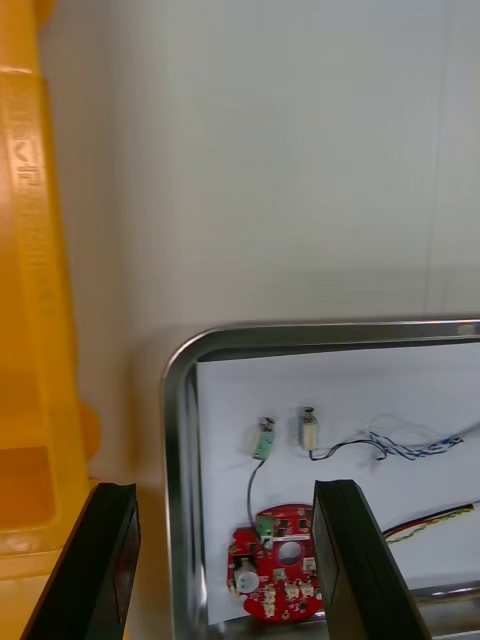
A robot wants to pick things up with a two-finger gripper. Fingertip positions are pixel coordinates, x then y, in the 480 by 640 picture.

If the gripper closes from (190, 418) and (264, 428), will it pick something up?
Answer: No

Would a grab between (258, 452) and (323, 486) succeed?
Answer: No

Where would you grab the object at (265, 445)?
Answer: [[240, 428], [285, 439]]

